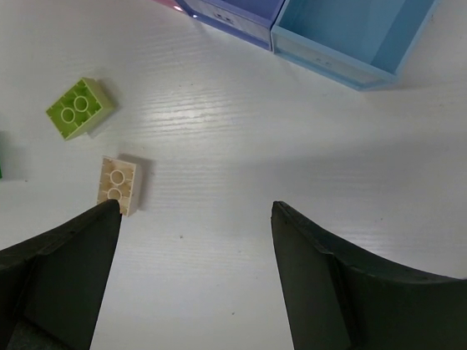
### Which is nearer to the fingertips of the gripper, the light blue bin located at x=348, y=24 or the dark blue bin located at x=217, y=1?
dark blue bin

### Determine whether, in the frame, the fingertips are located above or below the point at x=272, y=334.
above

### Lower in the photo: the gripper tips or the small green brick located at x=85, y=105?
the gripper tips

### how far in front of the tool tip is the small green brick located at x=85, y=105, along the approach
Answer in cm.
13.9

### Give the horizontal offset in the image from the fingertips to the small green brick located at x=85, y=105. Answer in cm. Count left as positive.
9.9

